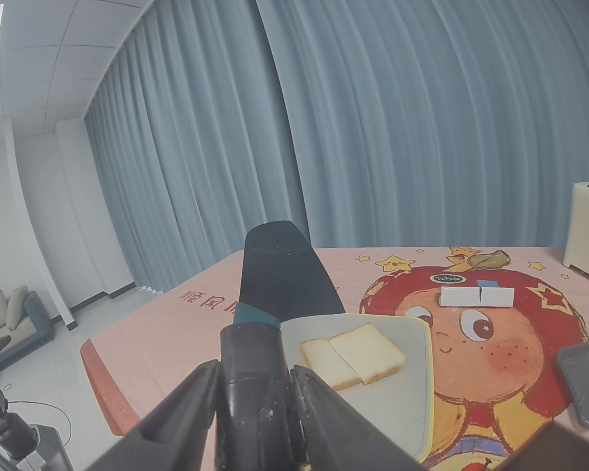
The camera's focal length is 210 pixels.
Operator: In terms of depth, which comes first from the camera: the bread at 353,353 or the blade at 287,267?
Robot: blade
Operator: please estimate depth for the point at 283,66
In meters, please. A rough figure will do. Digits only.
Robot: 0.90
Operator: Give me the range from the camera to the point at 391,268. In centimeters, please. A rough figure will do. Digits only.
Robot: 43
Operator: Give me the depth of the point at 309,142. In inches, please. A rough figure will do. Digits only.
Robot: 39
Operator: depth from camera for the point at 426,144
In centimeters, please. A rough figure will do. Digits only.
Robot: 81
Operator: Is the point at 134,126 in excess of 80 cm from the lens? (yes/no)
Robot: yes
